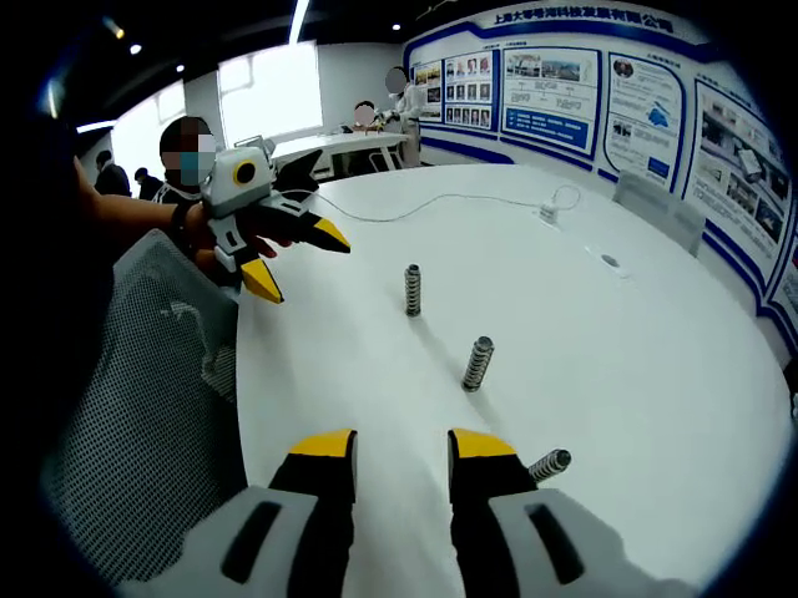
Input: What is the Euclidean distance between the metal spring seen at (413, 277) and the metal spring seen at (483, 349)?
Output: 10.5 cm
